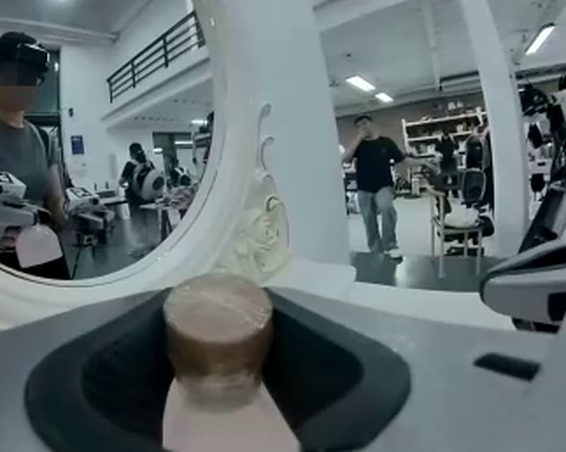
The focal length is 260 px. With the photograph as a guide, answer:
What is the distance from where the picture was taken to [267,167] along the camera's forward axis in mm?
473

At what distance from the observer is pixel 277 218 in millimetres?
496

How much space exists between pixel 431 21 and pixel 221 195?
12.283 ft

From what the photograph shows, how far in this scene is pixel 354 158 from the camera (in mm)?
2909

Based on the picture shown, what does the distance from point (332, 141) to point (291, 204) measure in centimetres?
38.4

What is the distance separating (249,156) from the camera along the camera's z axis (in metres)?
0.416

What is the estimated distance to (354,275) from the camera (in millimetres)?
506

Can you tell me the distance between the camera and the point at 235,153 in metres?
0.402

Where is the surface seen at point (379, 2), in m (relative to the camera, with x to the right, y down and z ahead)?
(1.069, -2.026, 2.007)

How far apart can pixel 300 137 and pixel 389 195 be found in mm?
2385

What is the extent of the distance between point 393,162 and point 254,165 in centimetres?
278.2

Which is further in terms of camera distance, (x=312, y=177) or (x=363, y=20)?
(x=363, y=20)

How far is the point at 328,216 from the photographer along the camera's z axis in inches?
31.34

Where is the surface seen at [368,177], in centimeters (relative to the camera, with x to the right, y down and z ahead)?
(92.3, -48.4, 284.8)

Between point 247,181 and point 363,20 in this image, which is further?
point 363,20

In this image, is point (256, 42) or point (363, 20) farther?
point (363, 20)

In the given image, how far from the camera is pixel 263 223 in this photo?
1.502 feet
